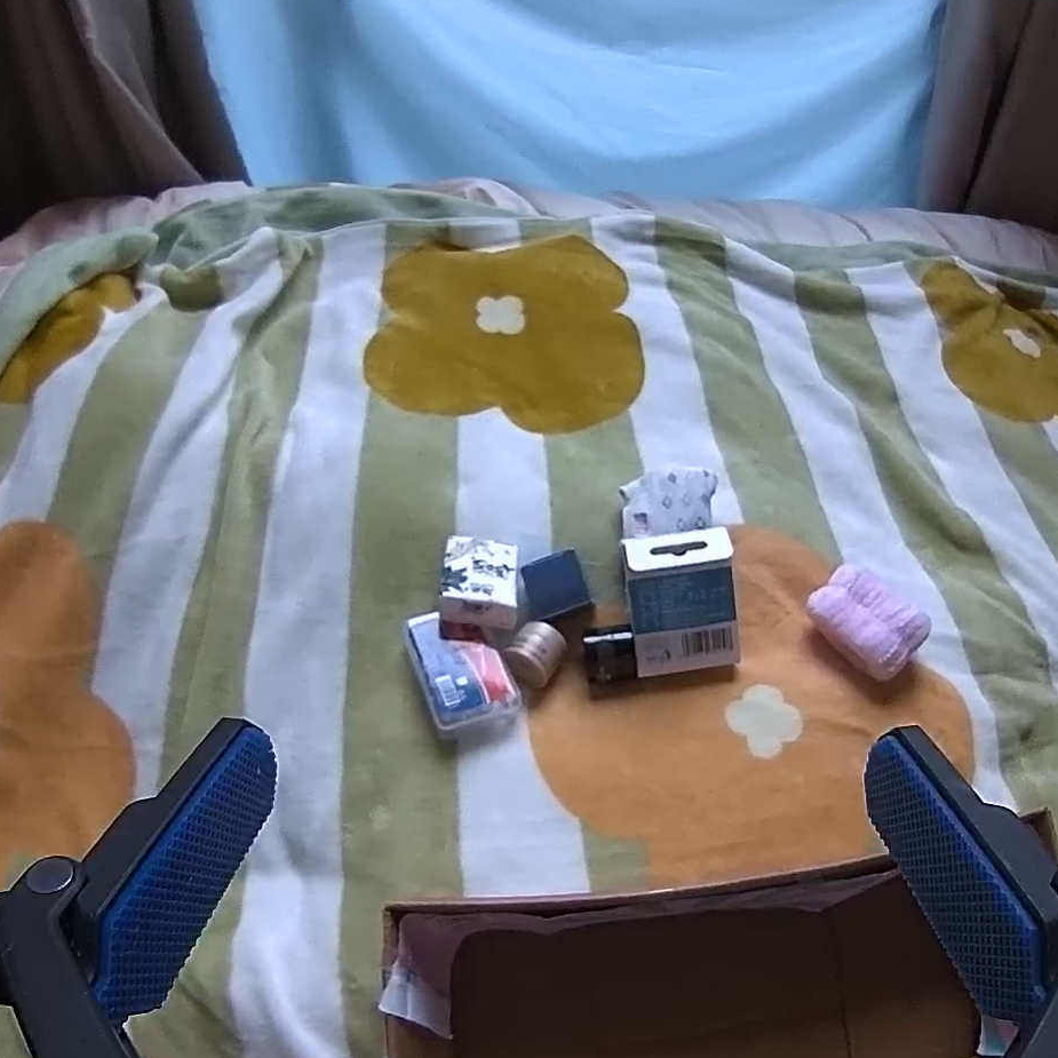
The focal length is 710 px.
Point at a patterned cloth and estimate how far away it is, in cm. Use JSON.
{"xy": [668, 501], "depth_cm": 48.0}
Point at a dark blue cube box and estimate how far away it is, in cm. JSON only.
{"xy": [559, 585], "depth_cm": 46.6}
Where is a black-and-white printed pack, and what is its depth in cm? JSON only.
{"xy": [479, 575], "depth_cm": 45.4}
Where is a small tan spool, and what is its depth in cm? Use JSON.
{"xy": [537, 653], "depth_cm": 44.2}
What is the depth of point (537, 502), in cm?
52.4
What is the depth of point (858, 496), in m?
0.553
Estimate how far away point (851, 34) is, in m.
0.831
